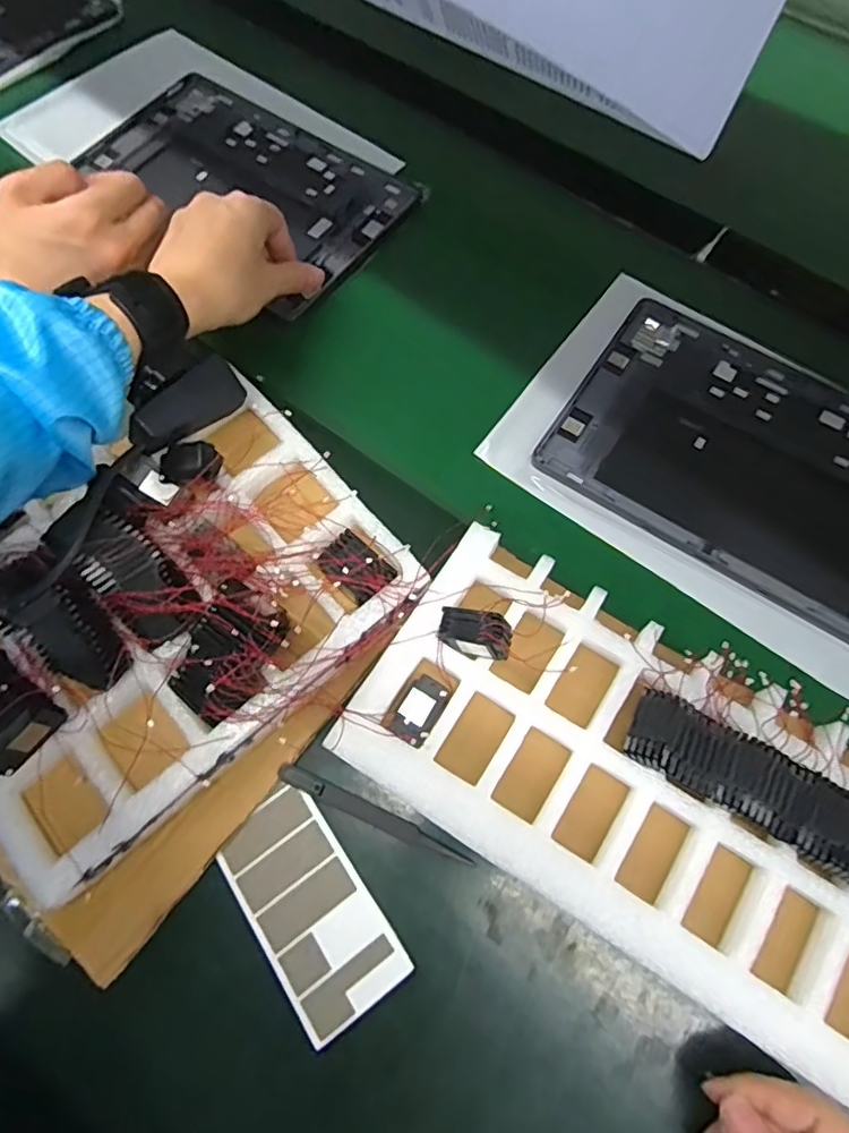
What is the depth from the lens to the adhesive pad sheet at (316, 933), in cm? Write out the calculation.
Edge pixels: (249, 817), (366, 1012)
Actual size across the line of sight: about 11.6 cm
Size in pixels = sqrt((366 - 249)^2 + (1012 - 817)^2) = 227 px
Focal length: about 630 px
Depth = focal length * actual size / size in pixels = 630 * 11.6 / 227 = 32.2 cm
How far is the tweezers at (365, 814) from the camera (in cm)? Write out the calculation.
Edge pixels: (279, 771), (470, 865)
Actual size across the line of sight: about 11.4 cm
Size in pixels = sqrt((470 - 279)^2 + (865 - 771)^2) = 213 px
Depth = focal length * actual size / size in pixels = 630 * 11.4 / 213 = 33.7 cm
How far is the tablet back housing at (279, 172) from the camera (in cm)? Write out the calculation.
Edge pixels: (125, 121), (376, 247)
Actual size across the line of sight: about 22.9 cm
Size in pixels = sqrt((376 - 125)^2 + (247 - 121)^2) = 281 px
Depth = focal length * actual size / size in pixels = 630 * 22.9 / 281 = 51.3 cm
